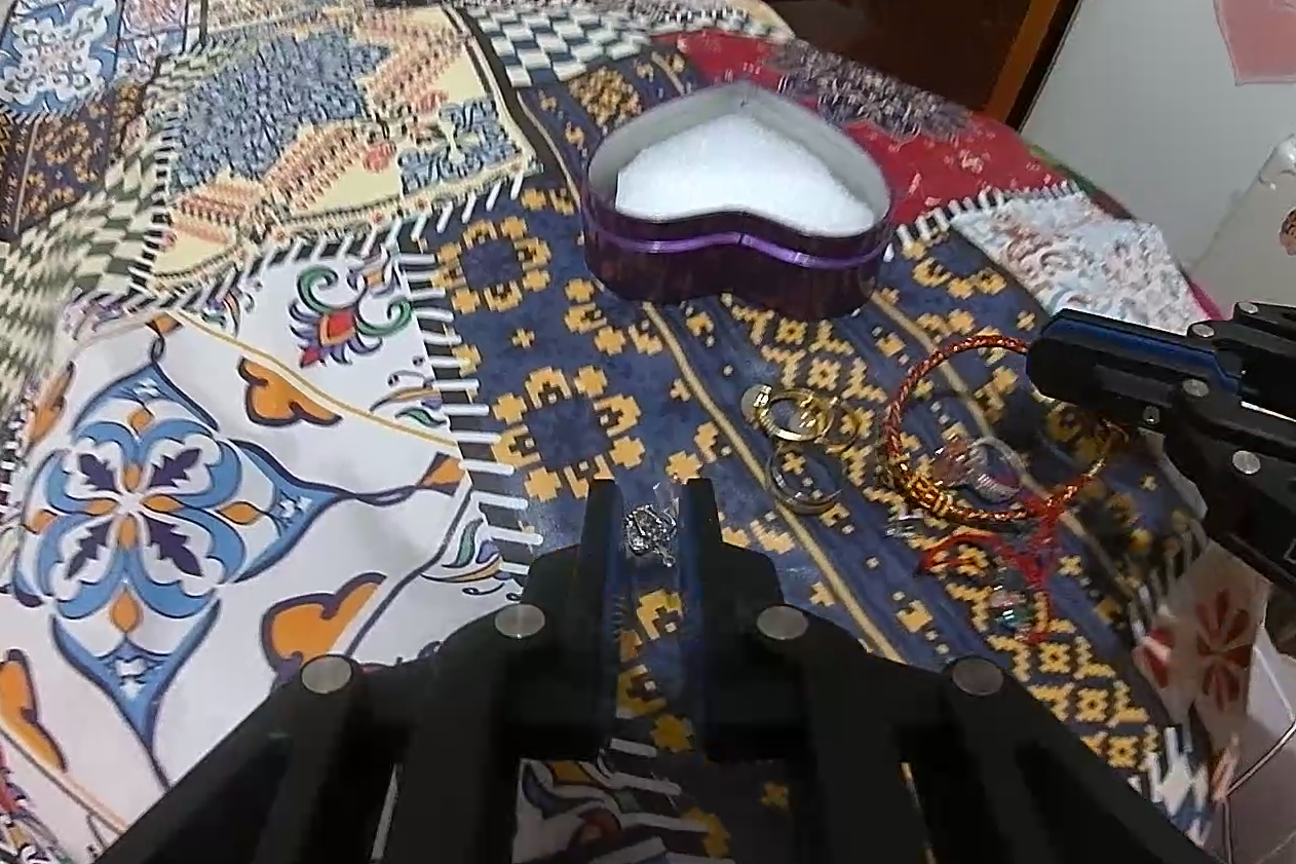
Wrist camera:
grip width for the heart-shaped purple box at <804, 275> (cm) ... 9.9
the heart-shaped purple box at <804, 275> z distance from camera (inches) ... 7.3
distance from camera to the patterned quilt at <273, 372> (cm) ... 17.2
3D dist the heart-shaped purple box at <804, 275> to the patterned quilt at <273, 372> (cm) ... 16.7
